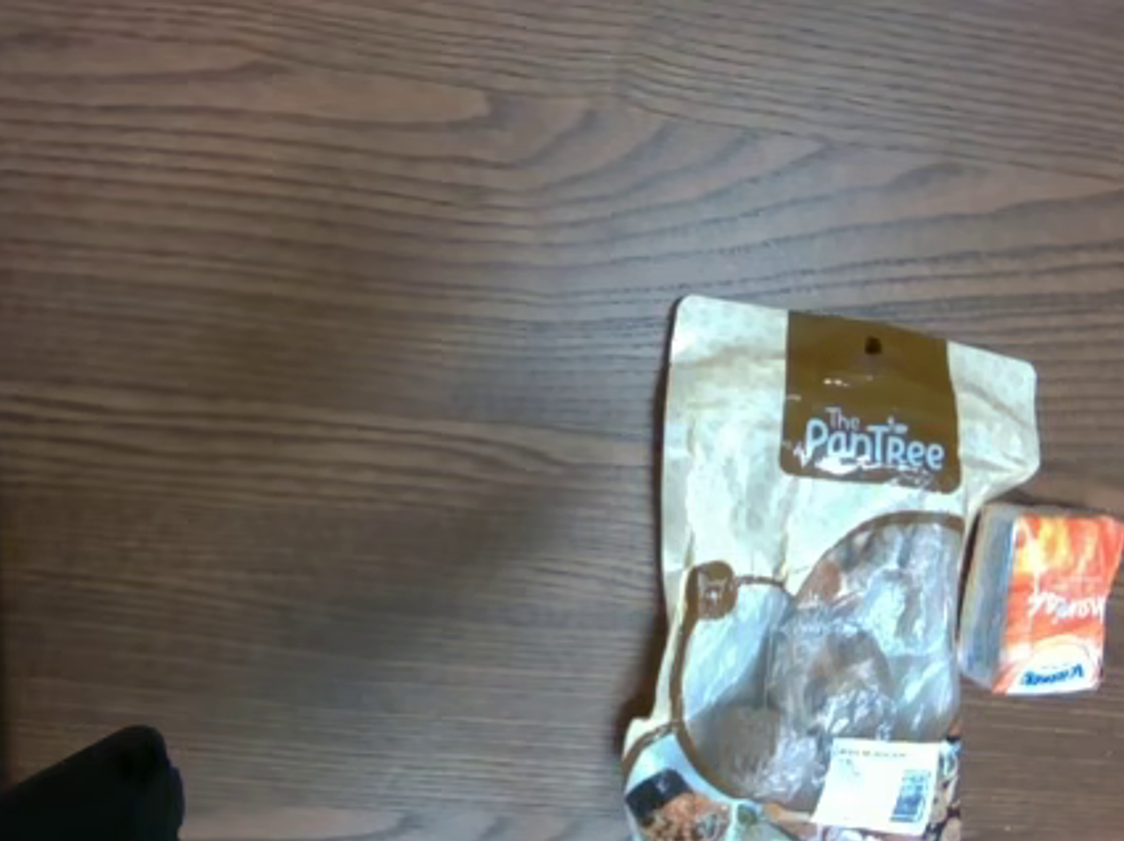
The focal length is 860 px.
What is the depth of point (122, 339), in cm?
31.3
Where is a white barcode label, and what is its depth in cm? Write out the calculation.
Location: (879, 784)
Endpoints: (870, 828), (882, 741)
Apparent size = √((882 - 870)² + (828 - 741)²) = 88 px
Physical size ≈ 3.5 cm
Depth = focal length · physical size / apparent size = 860 · 3.5 / 88 = 34.2 cm
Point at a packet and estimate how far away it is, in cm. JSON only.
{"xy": [850, 424], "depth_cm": 32.1}
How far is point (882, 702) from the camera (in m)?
0.34
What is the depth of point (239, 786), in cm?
34.0
